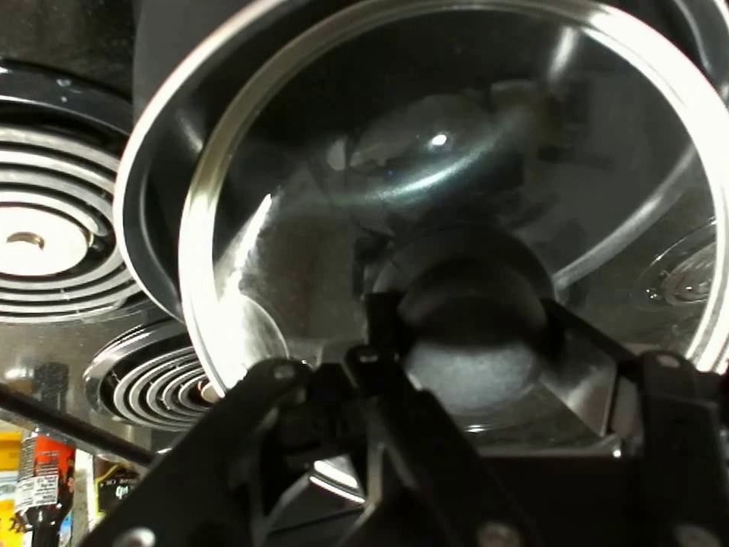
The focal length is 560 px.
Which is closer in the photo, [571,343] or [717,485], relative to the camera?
[717,485]

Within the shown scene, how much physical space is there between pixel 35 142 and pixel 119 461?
43.9 cm

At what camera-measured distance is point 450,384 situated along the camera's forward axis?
0.477 feet

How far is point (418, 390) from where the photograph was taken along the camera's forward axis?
0.345 feet

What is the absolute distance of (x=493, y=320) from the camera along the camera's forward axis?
14.4 centimetres

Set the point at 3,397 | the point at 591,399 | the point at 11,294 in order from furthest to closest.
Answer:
the point at 3,397 > the point at 11,294 > the point at 591,399

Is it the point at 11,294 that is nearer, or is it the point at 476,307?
the point at 476,307

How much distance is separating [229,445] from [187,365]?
334 mm

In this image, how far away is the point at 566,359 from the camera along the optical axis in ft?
0.47

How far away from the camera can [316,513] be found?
574mm

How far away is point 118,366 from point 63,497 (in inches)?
8.97

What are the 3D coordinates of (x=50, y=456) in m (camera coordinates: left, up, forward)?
(0.306, -0.178, 0.541)

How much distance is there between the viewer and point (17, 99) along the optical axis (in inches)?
8.14

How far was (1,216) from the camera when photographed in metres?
0.25

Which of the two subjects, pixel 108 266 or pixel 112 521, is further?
pixel 108 266

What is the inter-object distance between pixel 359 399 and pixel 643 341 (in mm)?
123

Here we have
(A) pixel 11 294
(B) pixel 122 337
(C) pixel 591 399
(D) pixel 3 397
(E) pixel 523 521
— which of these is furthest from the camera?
(D) pixel 3 397

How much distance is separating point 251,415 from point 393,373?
3.2 cm

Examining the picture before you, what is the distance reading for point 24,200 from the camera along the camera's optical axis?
0.795ft

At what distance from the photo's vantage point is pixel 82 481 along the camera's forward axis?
1.965 ft

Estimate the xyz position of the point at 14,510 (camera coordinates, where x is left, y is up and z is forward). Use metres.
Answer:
(0.342, -0.231, 0.541)

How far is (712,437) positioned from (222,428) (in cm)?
8.3

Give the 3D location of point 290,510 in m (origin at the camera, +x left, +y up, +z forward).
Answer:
(0.078, -0.250, 0.586)
